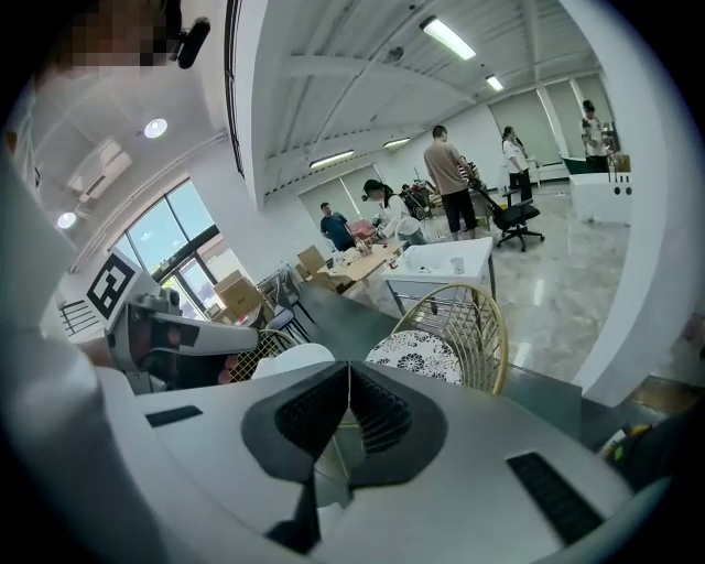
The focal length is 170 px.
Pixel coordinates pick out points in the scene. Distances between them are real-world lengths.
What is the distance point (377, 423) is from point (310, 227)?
5182mm

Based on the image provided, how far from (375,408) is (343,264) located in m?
2.23

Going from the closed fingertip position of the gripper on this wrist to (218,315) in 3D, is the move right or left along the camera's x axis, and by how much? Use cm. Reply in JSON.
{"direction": "left", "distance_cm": 262.9}

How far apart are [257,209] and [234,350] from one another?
196.49 inches

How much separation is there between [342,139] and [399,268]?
3.76 metres

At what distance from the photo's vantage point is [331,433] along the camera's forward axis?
3.20 inches

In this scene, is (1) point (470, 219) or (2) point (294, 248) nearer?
(1) point (470, 219)

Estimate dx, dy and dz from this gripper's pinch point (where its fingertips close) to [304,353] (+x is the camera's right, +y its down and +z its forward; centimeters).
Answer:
(-19.3, 25.6, 54.2)

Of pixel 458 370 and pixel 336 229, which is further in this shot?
pixel 336 229

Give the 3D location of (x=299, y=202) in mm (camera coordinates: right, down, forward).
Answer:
(-1589, -2303, 4580)

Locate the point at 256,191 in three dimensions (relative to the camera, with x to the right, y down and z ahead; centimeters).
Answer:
(-197.2, -180.9, 290.2)

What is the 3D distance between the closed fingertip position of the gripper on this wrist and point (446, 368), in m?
0.55

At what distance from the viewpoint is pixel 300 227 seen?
4673mm

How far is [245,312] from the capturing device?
9.976 ft

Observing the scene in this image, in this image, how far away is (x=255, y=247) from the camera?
4108 millimetres

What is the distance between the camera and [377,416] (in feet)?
0.24

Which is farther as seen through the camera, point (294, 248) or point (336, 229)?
point (294, 248)

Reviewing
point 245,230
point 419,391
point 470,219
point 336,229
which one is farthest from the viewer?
point 245,230

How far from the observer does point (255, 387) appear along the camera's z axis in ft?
0.20

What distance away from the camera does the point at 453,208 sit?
7.174 ft

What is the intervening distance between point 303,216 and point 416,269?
4.45 meters

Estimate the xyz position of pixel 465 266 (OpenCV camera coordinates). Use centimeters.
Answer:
(64.5, -7.6, 84.3)

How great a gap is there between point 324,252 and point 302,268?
845mm

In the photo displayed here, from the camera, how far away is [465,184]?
1.83 meters

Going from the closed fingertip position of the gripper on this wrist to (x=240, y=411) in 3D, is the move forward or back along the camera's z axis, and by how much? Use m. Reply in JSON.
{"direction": "back", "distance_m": 0.064}

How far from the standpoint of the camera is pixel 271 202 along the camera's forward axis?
13.734 feet

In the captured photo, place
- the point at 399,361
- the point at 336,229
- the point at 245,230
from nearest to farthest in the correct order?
the point at 399,361
the point at 336,229
the point at 245,230
